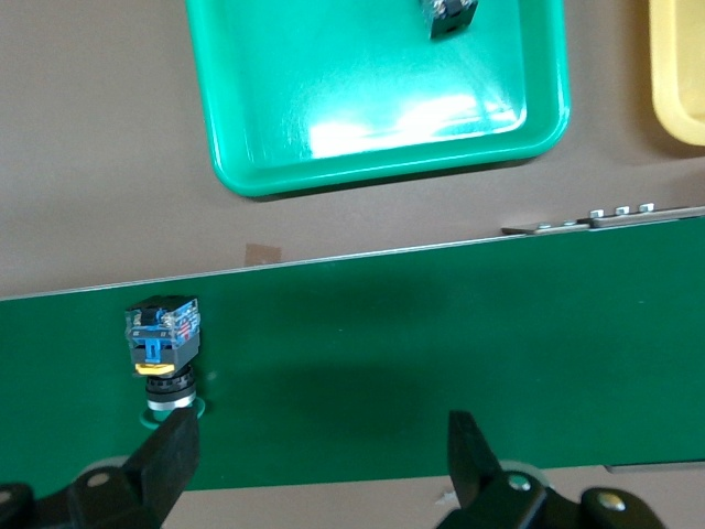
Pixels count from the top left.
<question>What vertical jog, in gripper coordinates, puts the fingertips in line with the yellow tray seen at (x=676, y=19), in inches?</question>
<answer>It's 8.3 in up.</answer>
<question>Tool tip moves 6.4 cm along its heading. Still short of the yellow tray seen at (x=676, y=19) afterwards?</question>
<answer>yep</answer>
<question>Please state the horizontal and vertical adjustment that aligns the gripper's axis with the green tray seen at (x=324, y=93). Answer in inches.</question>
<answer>Shift 0.4 in to the left and 6.7 in up.</answer>
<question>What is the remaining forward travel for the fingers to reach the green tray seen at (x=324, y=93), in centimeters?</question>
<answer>17.6 cm forward.</answer>
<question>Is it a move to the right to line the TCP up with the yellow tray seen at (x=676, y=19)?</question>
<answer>yep</answer>
